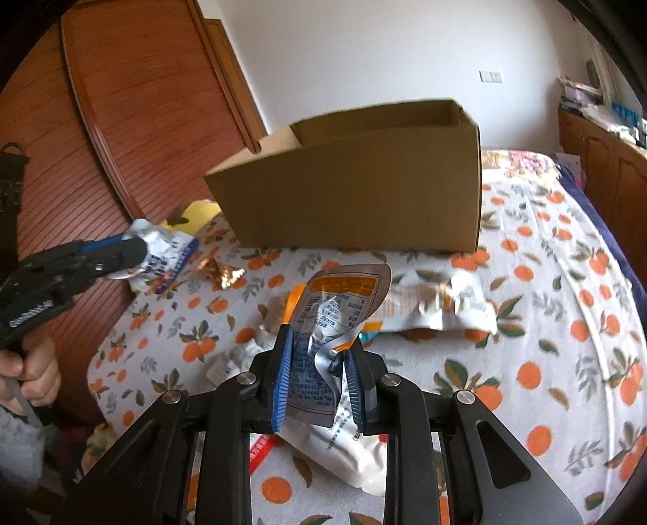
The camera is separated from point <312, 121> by 15.8 inches.
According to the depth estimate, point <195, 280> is 13.1 inches from the camera.
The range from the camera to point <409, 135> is 6.2 inches.
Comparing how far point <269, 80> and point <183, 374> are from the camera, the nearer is point <183, 374>.
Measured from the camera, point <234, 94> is 38.2 inches away.
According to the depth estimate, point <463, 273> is 7.3 inches from the camera.
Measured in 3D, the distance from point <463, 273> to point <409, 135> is 4.7 inches.
